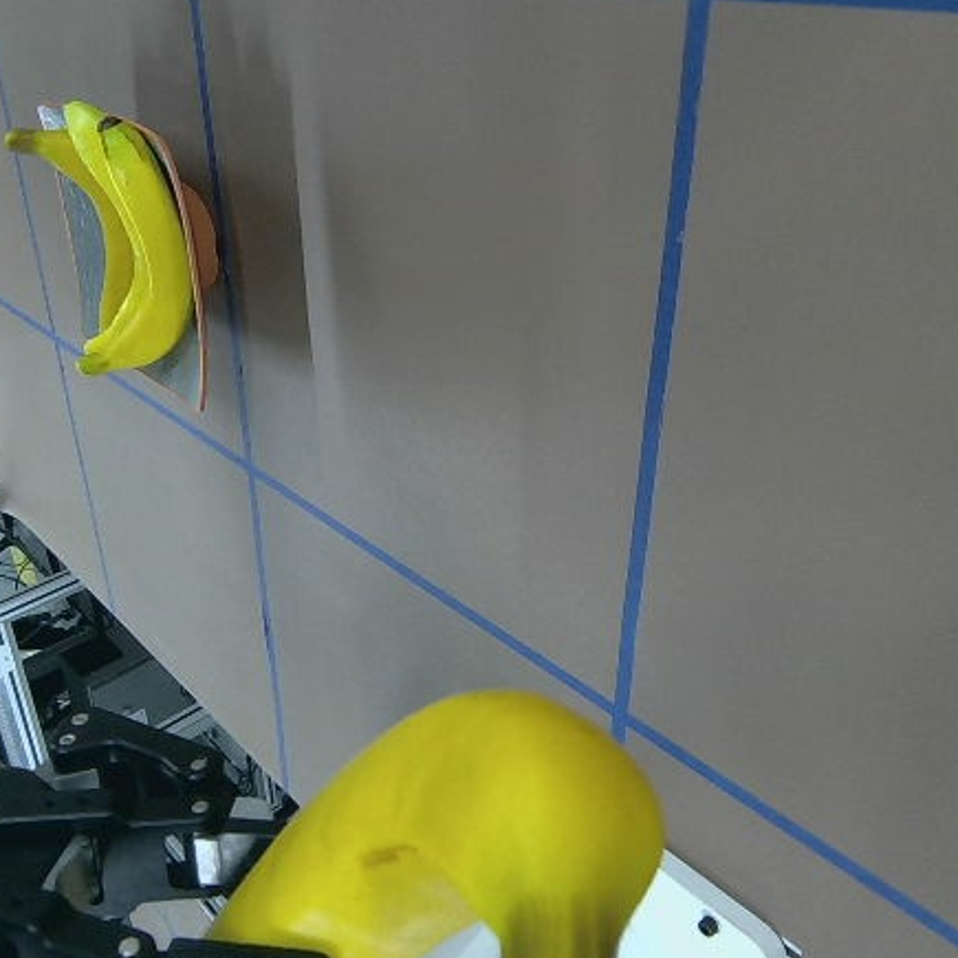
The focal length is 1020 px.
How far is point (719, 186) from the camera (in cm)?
43.3
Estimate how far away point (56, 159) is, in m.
0.749
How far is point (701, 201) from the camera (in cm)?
44.2
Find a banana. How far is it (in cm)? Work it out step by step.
Position in the image: (102, 153)
Opposite edges: (69, 105), (151, 361)
Apparent size = √((151 − 69)² + (361 − 105)²) = 269 px
Real size ≈ 19.2 cm
Depth = focal length × real size ÷ apparent size = 1020 × 19.2 ÷ 269 = 72.8 cm
